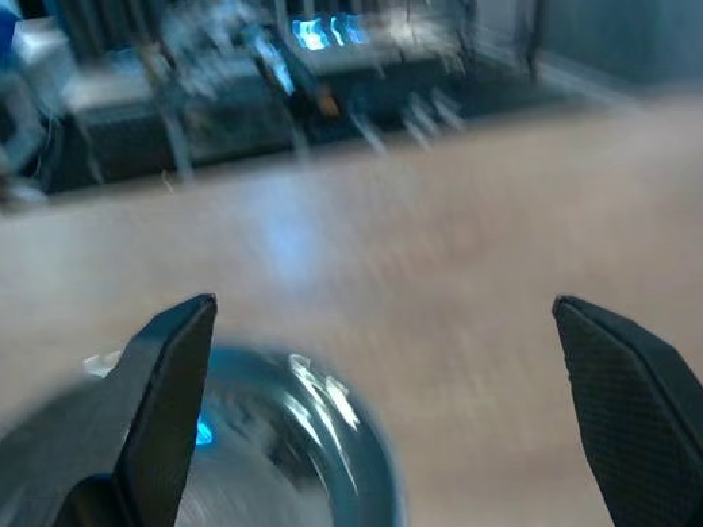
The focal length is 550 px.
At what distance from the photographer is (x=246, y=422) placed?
21.6 centimetres

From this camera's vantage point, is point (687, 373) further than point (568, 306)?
No

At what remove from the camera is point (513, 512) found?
0.242 m

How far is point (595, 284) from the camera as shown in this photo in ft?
1.222

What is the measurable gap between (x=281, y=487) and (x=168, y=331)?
13.5 cm

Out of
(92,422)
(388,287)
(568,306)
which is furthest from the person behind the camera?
(388,287)

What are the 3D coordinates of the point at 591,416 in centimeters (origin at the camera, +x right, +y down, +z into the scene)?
(4.1, 2.6, 9.6)

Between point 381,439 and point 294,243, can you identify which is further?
point 294,243

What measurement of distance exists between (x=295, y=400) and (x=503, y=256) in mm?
242

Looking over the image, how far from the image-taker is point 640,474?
0.263 feet

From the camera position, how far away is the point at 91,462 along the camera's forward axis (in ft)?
0.209

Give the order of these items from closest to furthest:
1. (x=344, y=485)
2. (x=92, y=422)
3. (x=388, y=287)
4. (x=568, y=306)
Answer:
1. (x=92, y=422)
2. (x=568, y=306)
3. (x=344, y=485)
4. (x=388, y=287)

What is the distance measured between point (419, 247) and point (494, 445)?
7.19 inches

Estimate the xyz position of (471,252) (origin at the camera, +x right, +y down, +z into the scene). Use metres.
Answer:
(0.090, -0.009, 0.414)

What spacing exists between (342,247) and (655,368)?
1.155 feet

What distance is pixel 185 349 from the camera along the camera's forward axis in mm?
88

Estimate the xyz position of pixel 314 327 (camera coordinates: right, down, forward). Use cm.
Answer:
(-2.4, 4.0, 34.8)

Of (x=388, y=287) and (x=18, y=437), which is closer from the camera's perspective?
(x=18, y=437)

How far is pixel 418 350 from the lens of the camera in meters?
0.329

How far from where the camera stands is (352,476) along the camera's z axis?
0.189m

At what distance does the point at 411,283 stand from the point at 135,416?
0.323m

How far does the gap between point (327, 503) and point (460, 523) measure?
7.9 cm

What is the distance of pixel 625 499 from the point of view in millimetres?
84
